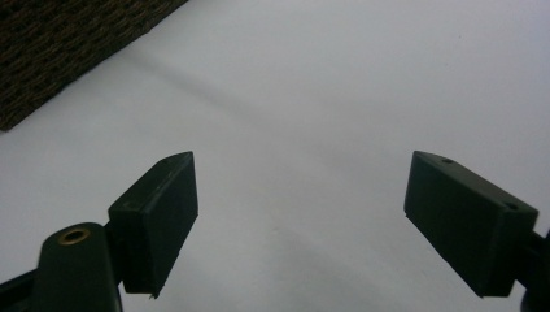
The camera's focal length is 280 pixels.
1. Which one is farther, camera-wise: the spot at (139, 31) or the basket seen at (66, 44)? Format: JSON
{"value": "spot at (139, 31)"}
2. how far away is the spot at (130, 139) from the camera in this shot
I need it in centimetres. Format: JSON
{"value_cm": 25.5}
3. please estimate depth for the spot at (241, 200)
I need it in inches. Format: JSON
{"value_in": 8.1}
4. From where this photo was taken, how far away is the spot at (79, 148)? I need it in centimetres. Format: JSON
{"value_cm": 26.0}
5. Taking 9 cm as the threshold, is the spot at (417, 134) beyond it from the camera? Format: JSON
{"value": true}
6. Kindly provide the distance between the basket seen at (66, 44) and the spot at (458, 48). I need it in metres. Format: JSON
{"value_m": 0.381}
